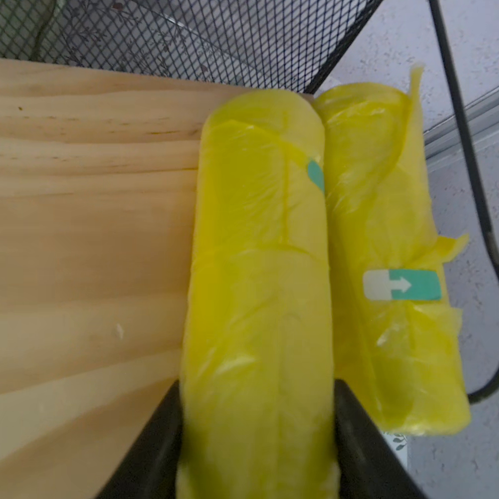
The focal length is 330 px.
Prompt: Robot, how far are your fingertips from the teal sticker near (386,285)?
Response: 5.9 centimetres.

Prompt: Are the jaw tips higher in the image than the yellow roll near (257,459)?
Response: Yes.

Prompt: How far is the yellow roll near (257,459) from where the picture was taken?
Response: 7.3 centimetres.

